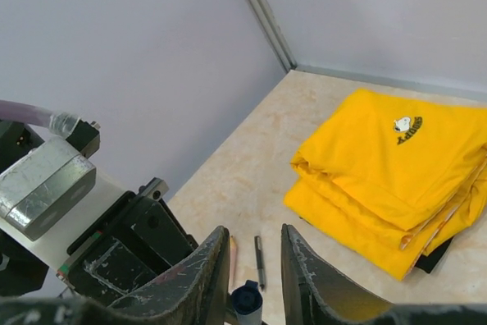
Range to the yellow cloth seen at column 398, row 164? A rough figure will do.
About 53 centimeters
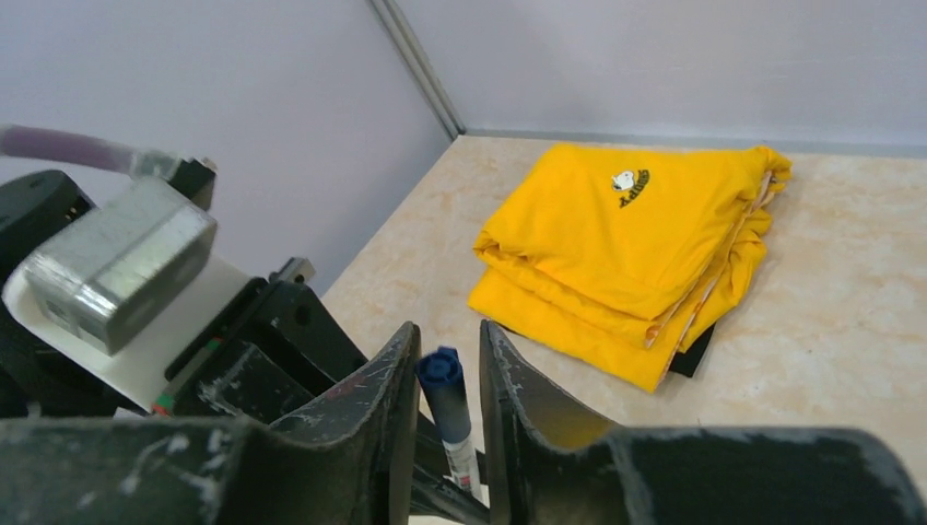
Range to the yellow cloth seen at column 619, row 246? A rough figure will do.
About 51 centimeters
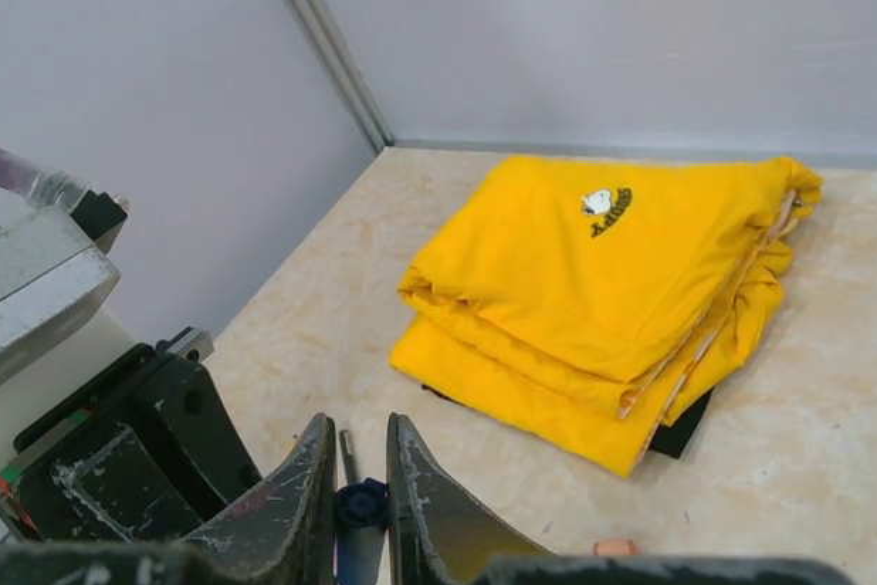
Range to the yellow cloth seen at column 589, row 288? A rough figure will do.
About 50 centimeters
